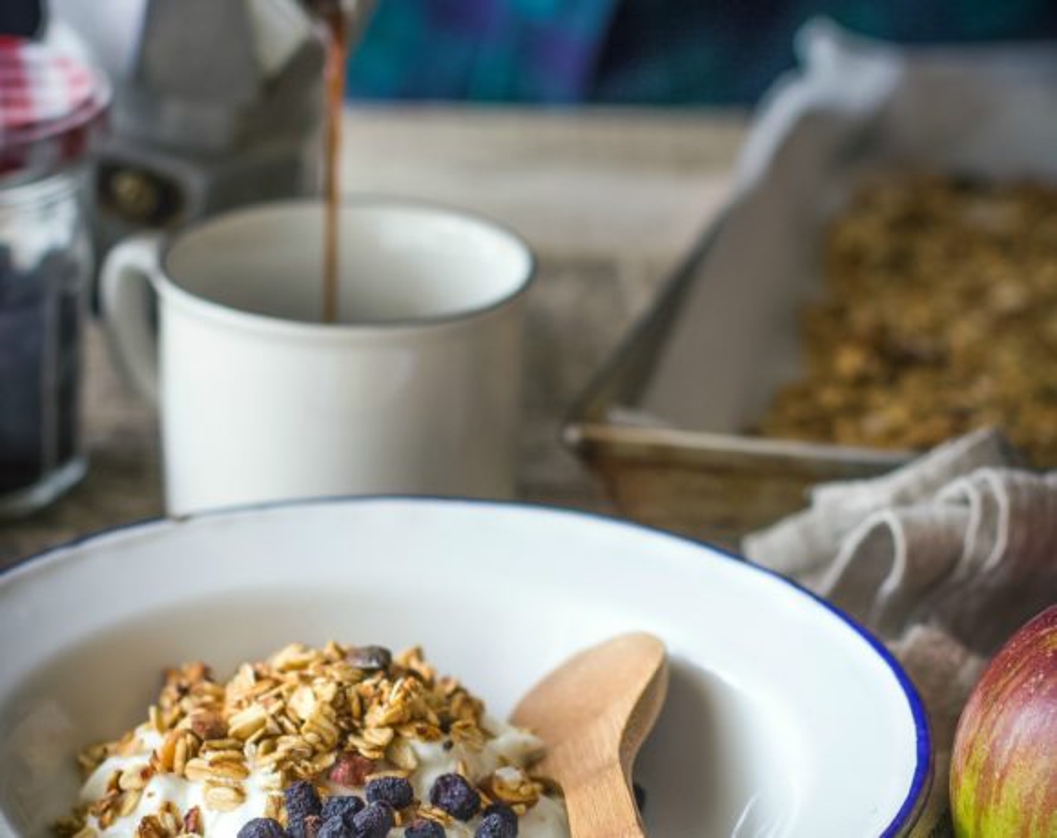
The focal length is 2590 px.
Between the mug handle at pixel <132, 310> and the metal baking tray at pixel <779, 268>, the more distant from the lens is the metal baking tray.
